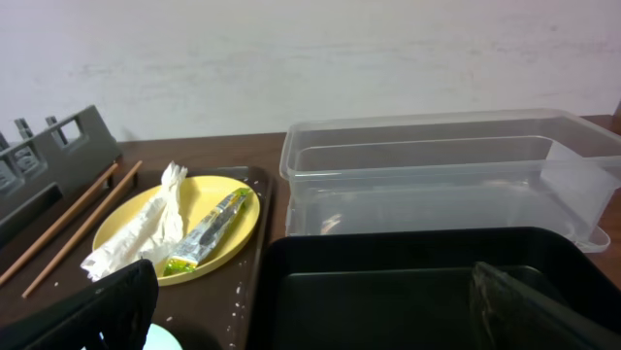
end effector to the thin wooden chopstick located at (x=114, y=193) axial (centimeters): 30.8
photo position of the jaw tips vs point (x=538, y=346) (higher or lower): higher
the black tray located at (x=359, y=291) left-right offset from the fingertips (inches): right 1.8
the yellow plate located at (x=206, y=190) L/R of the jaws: left
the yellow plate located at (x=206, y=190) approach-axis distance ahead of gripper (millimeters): 303
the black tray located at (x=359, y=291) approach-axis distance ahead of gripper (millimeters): 142
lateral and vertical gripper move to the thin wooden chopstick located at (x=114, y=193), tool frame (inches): left 10.6 / down 5.3
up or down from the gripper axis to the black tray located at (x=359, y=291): down
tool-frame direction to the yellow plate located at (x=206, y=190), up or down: down
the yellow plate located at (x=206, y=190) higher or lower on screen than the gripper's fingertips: higher
